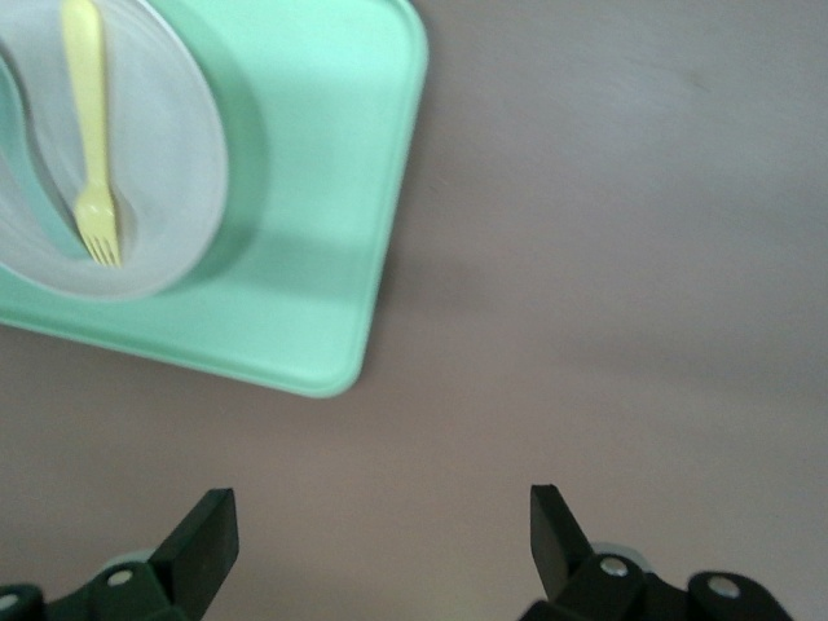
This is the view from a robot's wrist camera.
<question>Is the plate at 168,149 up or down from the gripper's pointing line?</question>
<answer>up</answer>
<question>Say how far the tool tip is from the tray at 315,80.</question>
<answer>roughly 0.236 m</answer>
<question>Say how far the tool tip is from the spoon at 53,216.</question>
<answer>roughly 0.310 m</answer>
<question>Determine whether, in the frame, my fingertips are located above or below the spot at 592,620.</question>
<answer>above</answer>
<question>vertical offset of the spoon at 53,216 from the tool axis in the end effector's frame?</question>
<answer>up 0.103 m</answer>
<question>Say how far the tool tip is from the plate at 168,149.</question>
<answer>roughly 0.259 m</answer>
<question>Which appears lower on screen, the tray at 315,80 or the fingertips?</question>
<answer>the fingertips</answer>
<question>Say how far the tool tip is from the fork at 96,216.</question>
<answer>roughly 0.280 m</answer>
